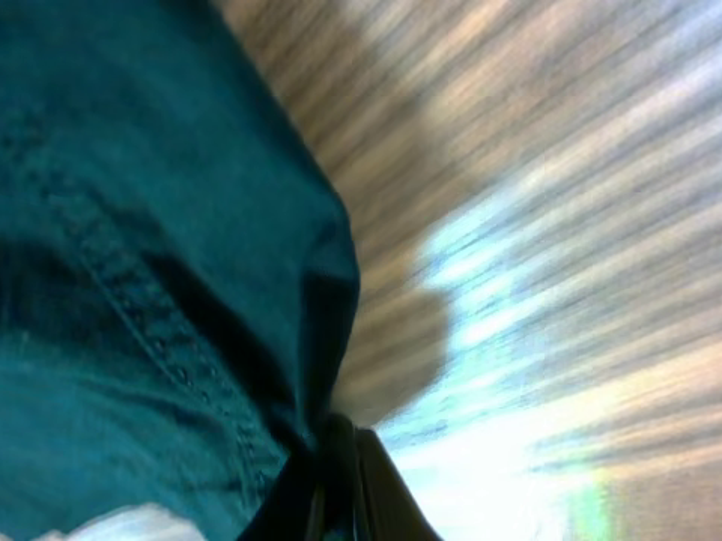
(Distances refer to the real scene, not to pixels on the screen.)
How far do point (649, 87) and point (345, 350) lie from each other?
8.0 centimetres

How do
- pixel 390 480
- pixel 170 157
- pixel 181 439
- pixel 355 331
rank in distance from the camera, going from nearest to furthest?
pixel 390 480
pixel 170 157
pixel 355 331
pixel 181 439

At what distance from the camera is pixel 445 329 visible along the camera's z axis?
0.359ft

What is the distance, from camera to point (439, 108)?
3.10 inches

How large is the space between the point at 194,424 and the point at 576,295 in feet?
0.34

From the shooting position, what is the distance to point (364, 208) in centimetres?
9.3

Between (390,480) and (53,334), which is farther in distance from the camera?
(53,334)

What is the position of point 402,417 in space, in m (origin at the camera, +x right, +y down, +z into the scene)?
(0.011, 0.040, 0.133)

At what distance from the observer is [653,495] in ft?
0.45

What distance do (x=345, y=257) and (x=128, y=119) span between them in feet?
0.16

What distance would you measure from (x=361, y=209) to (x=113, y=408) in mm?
100

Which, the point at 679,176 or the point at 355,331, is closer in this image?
the point at 679,176

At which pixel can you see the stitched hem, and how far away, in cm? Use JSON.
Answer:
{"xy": [97, 271], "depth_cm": 11.3}

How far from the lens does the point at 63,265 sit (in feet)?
0.37

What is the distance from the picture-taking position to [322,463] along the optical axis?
7.5cm

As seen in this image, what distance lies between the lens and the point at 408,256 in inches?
3.87

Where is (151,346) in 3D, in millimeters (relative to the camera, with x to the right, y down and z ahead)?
(-53, 19, 122)

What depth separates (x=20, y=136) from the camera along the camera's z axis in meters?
0.10
